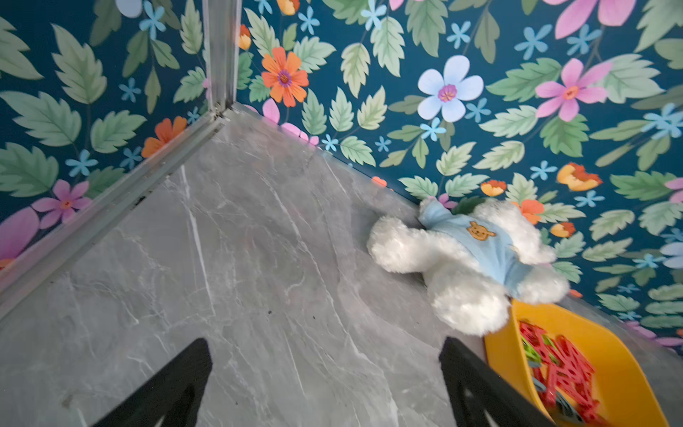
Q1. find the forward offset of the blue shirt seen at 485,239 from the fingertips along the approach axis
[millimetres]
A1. About 225 millimetres

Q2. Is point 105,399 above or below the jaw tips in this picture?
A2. Below

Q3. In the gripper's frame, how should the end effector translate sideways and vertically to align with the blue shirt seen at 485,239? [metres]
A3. Right: 0.219 metres, down: 0.094 metres

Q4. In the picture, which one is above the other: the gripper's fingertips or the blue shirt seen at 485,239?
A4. The blue shirt seen at 485,239

